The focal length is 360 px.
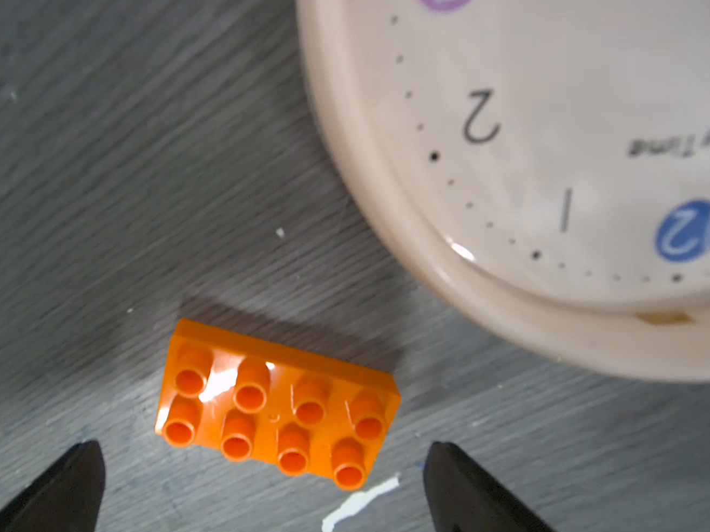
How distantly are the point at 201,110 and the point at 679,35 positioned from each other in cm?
9.1

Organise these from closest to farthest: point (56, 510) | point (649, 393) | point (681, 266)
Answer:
point (56, 510) → point (681, 266) → point (649, 393)

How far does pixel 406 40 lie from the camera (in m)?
0.071

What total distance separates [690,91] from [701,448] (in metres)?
0.099

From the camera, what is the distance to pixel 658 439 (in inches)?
4.98

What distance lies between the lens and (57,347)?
91 millimetres

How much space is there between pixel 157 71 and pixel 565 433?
0.466 ft

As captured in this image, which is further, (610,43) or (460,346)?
(460,346)

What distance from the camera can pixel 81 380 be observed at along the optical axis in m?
0.095

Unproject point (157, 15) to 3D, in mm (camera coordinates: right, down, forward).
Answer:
(-42, -50, 69)

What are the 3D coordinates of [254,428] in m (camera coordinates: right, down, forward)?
(-0.028, 0.042, 0.098)

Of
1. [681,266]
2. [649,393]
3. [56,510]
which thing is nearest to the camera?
[56,510]

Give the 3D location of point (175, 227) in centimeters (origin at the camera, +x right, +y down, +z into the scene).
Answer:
(-4.6, -0.9, 8.5)

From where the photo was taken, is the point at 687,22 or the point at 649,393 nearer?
the point at 687,22

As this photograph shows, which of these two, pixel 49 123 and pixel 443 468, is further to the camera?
pixel 443 468

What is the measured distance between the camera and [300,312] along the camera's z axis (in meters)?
0.097

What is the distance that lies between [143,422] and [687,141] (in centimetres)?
14.4

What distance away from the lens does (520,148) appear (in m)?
0.079

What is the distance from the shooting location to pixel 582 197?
8.2cm

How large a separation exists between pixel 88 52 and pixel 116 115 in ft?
0.044

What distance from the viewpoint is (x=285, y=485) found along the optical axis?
4.66 inches

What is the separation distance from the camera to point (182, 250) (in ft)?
0.285

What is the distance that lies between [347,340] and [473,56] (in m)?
0.067
